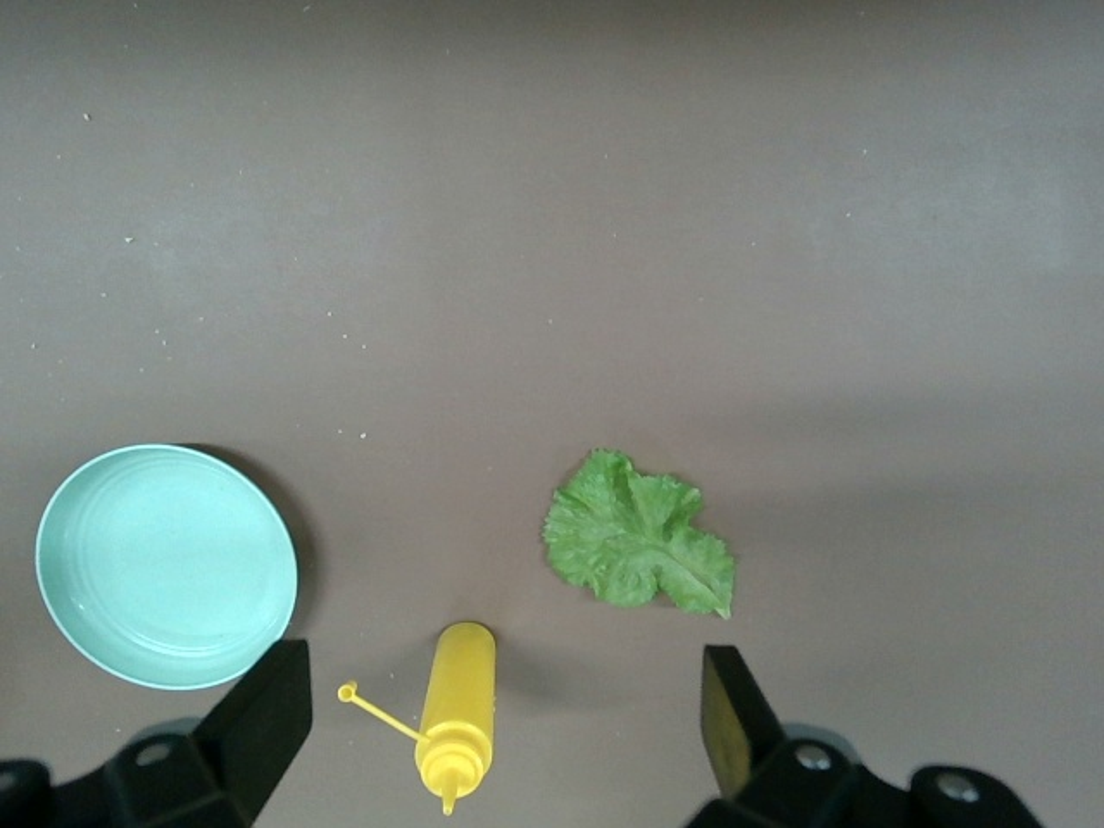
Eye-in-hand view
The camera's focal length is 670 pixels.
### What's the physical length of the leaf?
Approx. 15.7 cm

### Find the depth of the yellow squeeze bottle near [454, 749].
Approx. 40.0 cm

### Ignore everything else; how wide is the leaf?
Approx. 10.8 cm

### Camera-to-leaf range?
Approx. 52.3 cm

